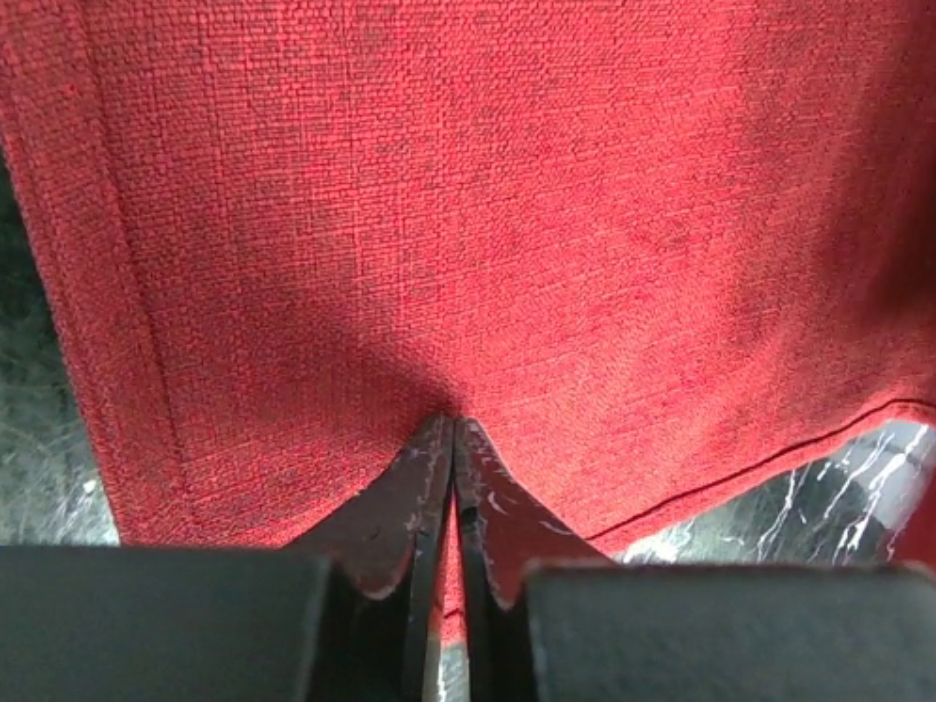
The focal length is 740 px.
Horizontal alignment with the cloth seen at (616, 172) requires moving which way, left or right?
right
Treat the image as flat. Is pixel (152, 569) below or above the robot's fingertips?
below
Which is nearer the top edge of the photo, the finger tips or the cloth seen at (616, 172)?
the cloth seen at (616, 172)
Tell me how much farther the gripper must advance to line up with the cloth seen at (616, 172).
0.035 metres
